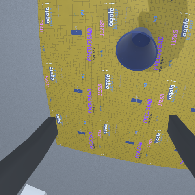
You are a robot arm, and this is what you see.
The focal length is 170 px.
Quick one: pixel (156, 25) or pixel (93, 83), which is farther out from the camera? Pixel (93, 83).
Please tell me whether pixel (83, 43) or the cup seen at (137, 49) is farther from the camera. Pixel (83, 43).
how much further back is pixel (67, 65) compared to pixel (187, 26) 5.6 inches.
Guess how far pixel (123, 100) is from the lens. 18.3 inches.
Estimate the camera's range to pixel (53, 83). 19.9 inches.
